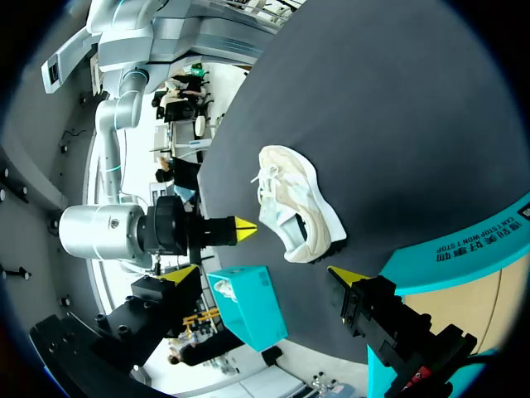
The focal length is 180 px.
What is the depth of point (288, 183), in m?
0.325
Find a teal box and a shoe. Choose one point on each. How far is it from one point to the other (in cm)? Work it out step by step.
Teal box: pixel (252, 317), depth ≈ 48.5 cm
Shoe: pixel (295, 211), depth ≈ 30.3 cm
Offset in the image plane ≈ 36.9 cm
Depth offset = 48.5 − 30.3 = 18.2 cm
Total distance = √(offset in the image plane² + depth offset²) = √(36.9² + 18.2²) = 41.1 cm
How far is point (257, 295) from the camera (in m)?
0.522
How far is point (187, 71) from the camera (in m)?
3.265
